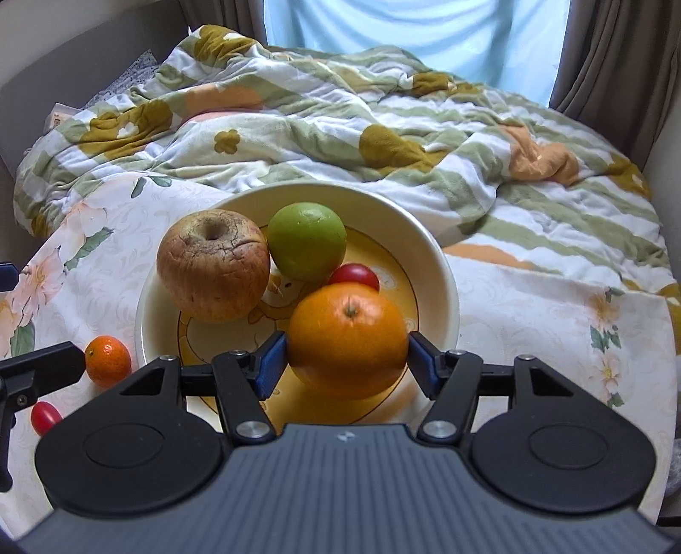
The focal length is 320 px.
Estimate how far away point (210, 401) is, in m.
0.147
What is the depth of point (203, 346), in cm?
18.3
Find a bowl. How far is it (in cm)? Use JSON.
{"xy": [443, 273], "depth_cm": 18.0}
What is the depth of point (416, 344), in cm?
11.7
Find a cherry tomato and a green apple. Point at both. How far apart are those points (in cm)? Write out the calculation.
Cherry tomato: at (354, 275), depth ≈ 18.6 cm
Green apple: at (307, 245), depth ≈ 18.1 cm
Offset in the image plane ≈ 3.2 cm
Depth offset = 18.6 - 18.1 = 0.5 cm
Total distance = sqrt(offset in the image plane^2 + depth offset^2) = sqrt(3.2^2 + 0.5^2) = 3.2 cm
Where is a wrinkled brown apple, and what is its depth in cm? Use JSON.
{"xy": [213, 266], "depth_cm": 15.2}
